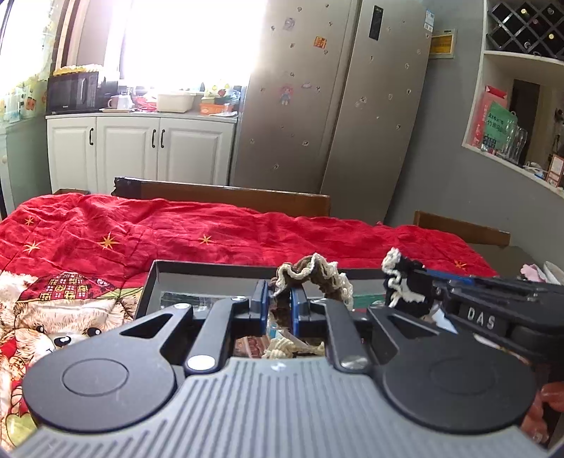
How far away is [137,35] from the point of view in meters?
1.404

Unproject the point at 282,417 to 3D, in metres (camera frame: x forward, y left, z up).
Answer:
(0.041, -0.001, -0.038)

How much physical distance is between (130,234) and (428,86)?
63.08 inches

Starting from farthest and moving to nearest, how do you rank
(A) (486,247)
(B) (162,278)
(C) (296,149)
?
(C) (296,149) > (A) (486,247) > (B) (162,278)

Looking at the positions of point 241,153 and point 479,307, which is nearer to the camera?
point 479,307

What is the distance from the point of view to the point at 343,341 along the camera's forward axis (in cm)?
6.9

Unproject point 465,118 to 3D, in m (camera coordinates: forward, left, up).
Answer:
(0.978, -0.918, 0.518)

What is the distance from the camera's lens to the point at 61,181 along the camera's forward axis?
4.531 ft

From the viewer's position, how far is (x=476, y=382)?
40 millimetres

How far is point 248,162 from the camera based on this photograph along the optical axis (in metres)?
1.237

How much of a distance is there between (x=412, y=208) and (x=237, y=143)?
101.8 centimetres

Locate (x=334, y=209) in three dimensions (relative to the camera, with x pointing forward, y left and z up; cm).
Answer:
(141.5, -30.3, 8.1)

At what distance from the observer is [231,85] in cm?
157.2

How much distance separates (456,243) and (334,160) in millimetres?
881

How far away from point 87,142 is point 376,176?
1799 millimetres

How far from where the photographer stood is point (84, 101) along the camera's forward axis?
3.902ft

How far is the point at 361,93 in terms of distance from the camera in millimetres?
1144

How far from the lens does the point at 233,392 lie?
0.048 m

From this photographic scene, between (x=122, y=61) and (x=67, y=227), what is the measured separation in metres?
1.956

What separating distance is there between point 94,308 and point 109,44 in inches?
83.61

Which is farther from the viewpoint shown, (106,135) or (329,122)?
(106,135)

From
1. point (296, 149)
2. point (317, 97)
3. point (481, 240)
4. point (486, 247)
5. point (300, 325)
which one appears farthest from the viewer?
point (296, 149)

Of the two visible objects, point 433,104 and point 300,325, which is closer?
point 300,325
